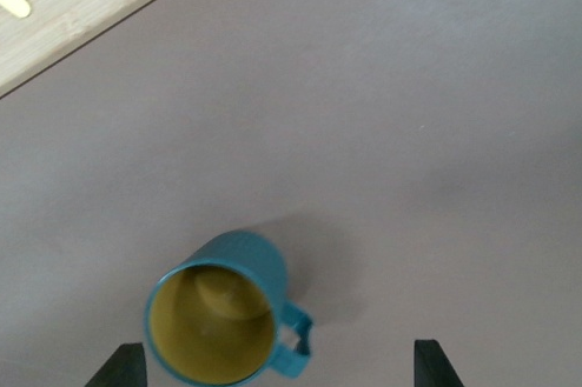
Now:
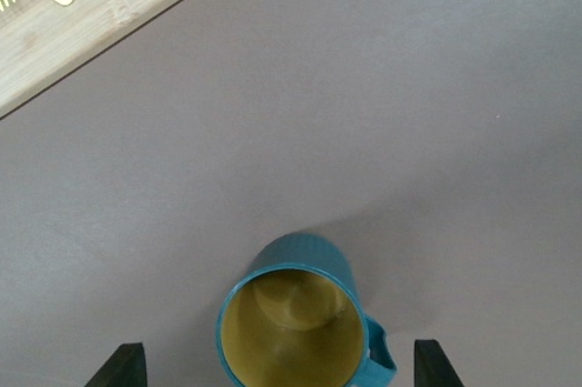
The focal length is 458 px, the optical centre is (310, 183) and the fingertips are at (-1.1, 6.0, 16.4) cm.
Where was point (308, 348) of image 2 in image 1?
[230, 335]
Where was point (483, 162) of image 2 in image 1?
[409, 170]
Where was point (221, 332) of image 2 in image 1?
[150, 318]
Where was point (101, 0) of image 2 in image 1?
[56, 13]
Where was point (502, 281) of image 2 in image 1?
[426, 277]
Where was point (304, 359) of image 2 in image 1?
[227, 345]
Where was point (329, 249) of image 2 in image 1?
[260, 247]
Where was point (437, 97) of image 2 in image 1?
[366, 108]
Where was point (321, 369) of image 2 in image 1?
[241, 354]
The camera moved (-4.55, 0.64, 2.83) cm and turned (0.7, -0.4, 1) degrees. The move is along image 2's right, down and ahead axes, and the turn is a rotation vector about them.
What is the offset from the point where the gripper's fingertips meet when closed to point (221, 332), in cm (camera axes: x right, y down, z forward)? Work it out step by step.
Match in image 1: (150, 318)
Lens distortion: small
Without the rotation = (150, 318) rotated by (-0.7, 0.4, -1) degrees = (155, 327)
Disparity in x = 155 - 221 = -66 px
Pixels from centre = 155 - 310 = -155 px
Depth = (focal length · move right - pixels from centre · move ahead) / disparity = (458 · (-4.55) - (-155) · 2.83) / (-66) = (-2083.9 - (-438.65)) / (-66) = -1645.25 / (-66) = 24.9 cm
Right of the camera = (x - centre x) · depth / focal length = (221 - 310) · 24.9 / 458 = -4.8 cm
Down from the camera = (y - centre y) · depth / focal length = (332 - 183) · 24.9 / 458 = 8.1 cm
Offset = (right, down, depth) - fingertips = (-4.8, 8.1, 24.9) - (-1.1, 6.0, 16.4) = (-3.7, 2.1, 8.5) cm
Is that point where the fingertips would close? no
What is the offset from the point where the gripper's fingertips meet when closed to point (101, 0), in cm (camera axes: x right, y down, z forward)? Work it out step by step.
Match in image 1: (56, 13)
Lens distortion: small
Without the rotation = (56, 13) rotated by (-0.7, 0.4, -1) degrees = (58, 24)
Disparity in x = 58 - 101 = -43 px
Pixels from centre = 58 - 310 = -252 px
Depth = (focal length · move right - pixels from centre · move ahead) / disparity = (458 · (-4.55) - (-252) · 2.83) / (-43) = (-2083.9 - (-713.16)) / (-43) = -1370.74 / (-43) = 31.9 cm
Right of the camera ≈ -14.7 cm
Down from the camera ≈ -12.9 cm
Offset = (right, down, depth) - fingertips = (-14.7, -12.9, 31.9) - (-1.1, 6.0, 16.4) = (-13.6, -18.9, 15.5) cm
Is that point where the fingertips would close? no
